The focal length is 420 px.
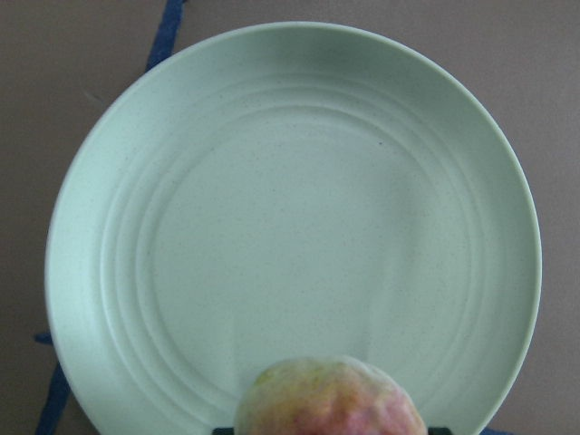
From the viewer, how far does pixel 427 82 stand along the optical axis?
20.2 centimetres

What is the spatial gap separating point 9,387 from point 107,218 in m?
0.101

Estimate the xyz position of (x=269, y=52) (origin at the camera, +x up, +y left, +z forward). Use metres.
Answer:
(0.076, 0.010, 0.195)

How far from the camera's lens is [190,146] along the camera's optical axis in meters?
0.203

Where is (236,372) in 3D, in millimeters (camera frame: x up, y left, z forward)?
(-79, 28, 212)

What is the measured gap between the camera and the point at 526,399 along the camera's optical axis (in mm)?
239

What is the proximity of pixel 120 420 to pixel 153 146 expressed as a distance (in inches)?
5.04

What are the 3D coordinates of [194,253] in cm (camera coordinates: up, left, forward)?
(-1.8, 4.8, 20.8)

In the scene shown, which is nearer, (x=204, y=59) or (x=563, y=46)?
(x=204, y=59)

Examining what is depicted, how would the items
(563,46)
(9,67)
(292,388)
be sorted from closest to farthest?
(292,388) → (9,67) → (563,46)

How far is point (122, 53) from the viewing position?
0.689 feet

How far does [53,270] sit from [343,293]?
0.136 metres

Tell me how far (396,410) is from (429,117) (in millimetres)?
141

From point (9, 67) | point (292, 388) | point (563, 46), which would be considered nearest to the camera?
point (292, 388)

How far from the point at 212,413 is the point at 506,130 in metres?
0.218

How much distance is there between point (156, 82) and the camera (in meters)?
0.184

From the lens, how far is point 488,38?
0.759 feet

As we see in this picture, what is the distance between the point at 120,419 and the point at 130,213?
0.313 ft

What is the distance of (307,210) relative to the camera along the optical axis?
215 millimetres

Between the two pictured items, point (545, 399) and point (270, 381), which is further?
point (545, 399)

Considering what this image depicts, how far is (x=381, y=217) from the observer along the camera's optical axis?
0.719ft

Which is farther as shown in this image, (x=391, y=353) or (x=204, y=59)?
(x=391, y=353)

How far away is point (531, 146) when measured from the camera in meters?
0.236
